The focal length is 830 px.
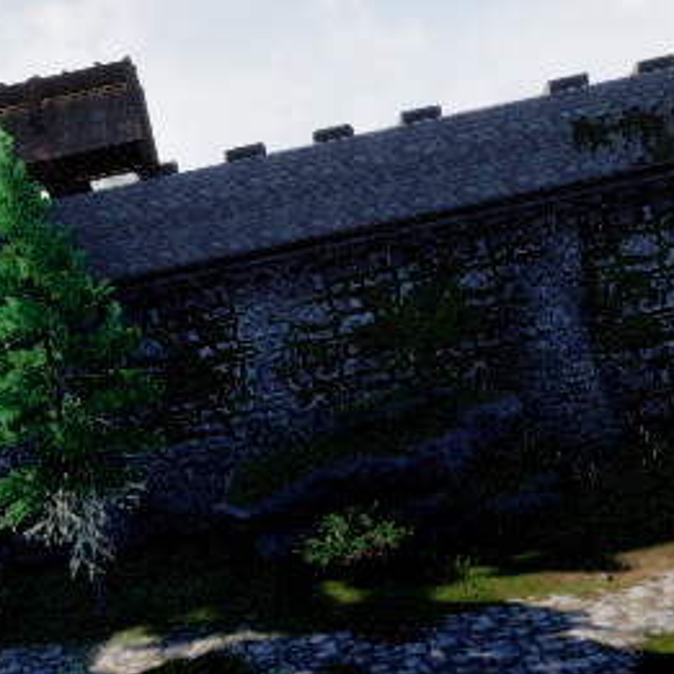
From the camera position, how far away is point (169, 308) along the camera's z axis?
24589 mm

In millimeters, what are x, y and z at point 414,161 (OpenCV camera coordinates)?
(2056, -4884, 25159)

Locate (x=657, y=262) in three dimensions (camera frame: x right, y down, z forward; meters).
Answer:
(9.43, -2.05, 26.92)

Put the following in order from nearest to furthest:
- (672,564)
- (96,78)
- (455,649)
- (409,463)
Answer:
1. (455,649)
2. (672,564)
3. (409,463)
4. (96,78)

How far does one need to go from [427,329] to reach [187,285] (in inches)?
291

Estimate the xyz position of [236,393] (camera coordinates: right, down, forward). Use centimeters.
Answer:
(-316, 179, 2518)

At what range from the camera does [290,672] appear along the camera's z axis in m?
13.4

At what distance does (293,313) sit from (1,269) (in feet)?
34.6

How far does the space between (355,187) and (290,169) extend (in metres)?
1.94

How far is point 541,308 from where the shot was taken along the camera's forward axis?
25.7 m

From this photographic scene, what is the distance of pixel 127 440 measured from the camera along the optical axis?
662 inches

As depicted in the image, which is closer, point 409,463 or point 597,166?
point 409,463

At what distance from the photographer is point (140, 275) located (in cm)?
2404

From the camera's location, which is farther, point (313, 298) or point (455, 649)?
point (313, 298)

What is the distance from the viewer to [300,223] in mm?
24738

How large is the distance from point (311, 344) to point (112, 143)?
8.19m

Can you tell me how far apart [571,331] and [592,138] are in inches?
218

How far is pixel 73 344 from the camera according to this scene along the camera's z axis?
17285 millimetres

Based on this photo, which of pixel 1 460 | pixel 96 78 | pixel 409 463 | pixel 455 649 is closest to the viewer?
pixel 455 649

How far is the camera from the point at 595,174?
26.0 meters

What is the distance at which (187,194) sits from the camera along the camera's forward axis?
79.4 feet

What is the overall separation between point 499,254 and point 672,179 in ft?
17.9
